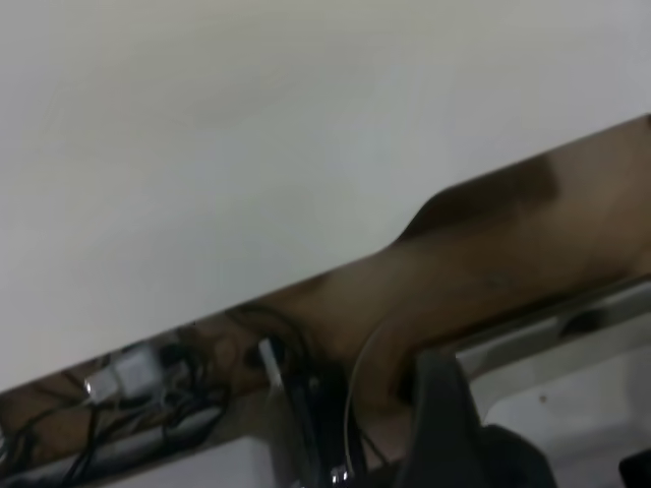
[request] The surface at (160, 132) — depth? Roughly is fine. Tell me briefly.
[reply] 43 cm.
[request] The surface at (369, 253) — depth? Roughly is fine. Tell me briefly.
[reply] 42 cm.
[request] The surface at (430, 141) — depth? Roughly is fine. Tell me briefly.
[reply] 43 cm.
[request] The surface at (196, 297) — depth? Roughly is fine. Tell me briefly.
[reply] 42 cm.
